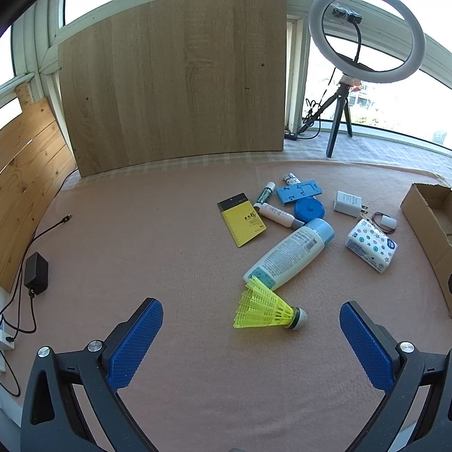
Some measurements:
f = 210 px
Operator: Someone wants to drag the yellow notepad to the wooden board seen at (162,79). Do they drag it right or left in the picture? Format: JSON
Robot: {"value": "left"}
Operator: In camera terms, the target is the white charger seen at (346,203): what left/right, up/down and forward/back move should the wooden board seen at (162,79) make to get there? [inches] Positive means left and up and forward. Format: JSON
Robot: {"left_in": -13.8, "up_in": -10.9, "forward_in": 0.2}
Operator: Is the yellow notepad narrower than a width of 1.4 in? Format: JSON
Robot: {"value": false}
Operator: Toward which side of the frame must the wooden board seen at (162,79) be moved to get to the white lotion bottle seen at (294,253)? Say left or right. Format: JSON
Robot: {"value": "right"}
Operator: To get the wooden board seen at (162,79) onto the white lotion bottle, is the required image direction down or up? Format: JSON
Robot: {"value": "down"}
